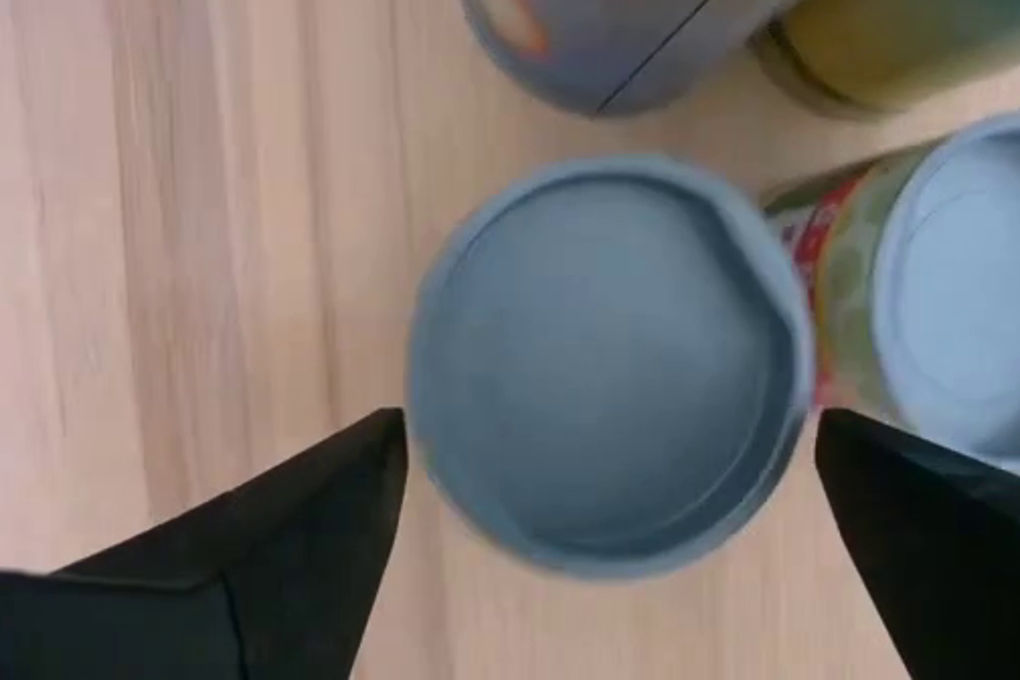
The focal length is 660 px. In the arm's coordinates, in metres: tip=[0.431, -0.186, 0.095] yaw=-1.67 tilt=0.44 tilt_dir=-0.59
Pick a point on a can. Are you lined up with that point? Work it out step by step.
Can: at (984, 251)
Spot straight below the gripper: (622, 429)
Gap right in the picture ~ 0.066 m
Gap up in the picture ~ 0.031 m
Picture right, in the arm's axes = (cos(yaw), sin(yaw)) = (cos(-1.67), sin(-1.67)) = (-0.099, -0.995)
Picture up, in the arm's axes = (-sin(yaw), cos(yaw)) = (0.995, -0.099)
Move = gap right * picture right + gap up * picture up = 0.066 * (-0.099, -0.995) + 0.031 * (0.995, -0.099) = (0.024, -0.069) m
Target = tip + move = (0.431, -0.186) + (0.024, -0.069) = (0.455, -0.255) m
Length of the move = sqrt(0.024**2 + (-0.069)**2) = 0.073 m
Lined up (within 0.02 m)? 0.073 >= 0.02, so no
